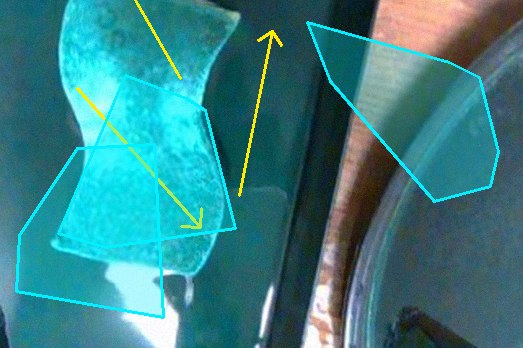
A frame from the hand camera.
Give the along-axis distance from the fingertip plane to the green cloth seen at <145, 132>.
13.0 cm
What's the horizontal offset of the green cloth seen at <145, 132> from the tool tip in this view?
2.1 cm to the left
